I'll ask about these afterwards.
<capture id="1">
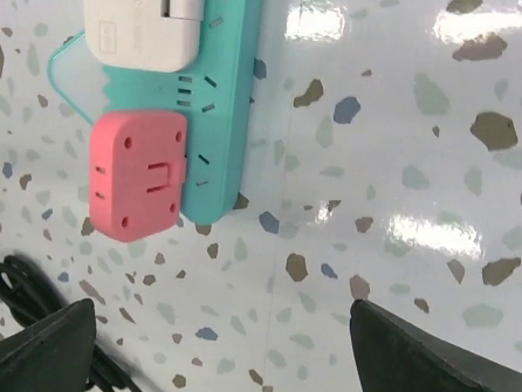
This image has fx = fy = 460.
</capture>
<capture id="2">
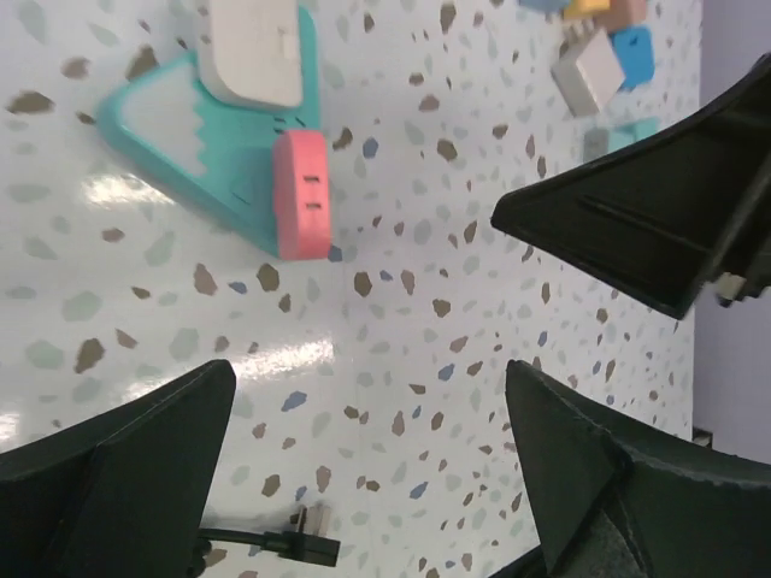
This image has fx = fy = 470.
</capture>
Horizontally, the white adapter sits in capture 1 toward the left.
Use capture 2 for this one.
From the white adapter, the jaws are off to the right as seen in the photo.
